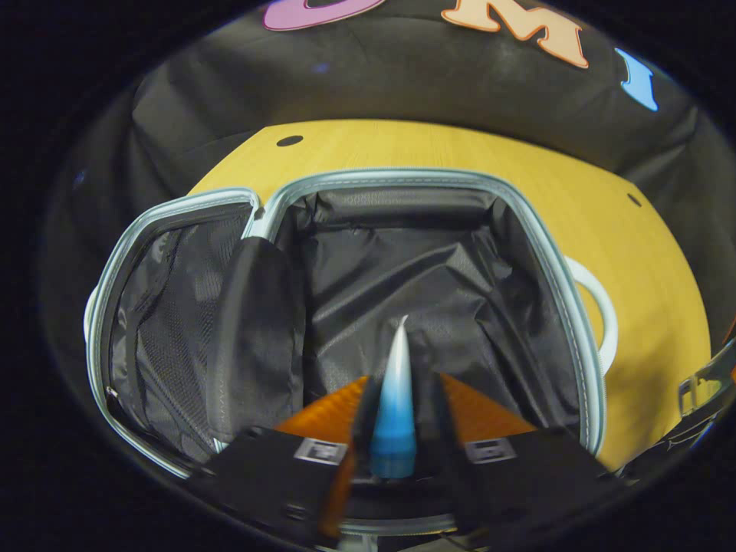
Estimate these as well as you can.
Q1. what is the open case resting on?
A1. a yellow wooden tabletop

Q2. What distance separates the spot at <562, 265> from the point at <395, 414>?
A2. 16.2 centimetres

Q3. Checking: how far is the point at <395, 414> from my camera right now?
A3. 10.5 centimetres

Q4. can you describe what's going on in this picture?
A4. a gripper with black and orange fingers is over an open case with a black lining and pale blue trim. the case sits on a yellow wooden surface, and a white and blue cone-shaped item is between the fingers. behind it is a dark backdrop with some colorful letters on it.

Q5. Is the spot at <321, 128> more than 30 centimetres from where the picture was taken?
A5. Yes

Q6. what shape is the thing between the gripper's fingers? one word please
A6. cone

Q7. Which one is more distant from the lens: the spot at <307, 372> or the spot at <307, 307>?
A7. The spot at <307, 307>

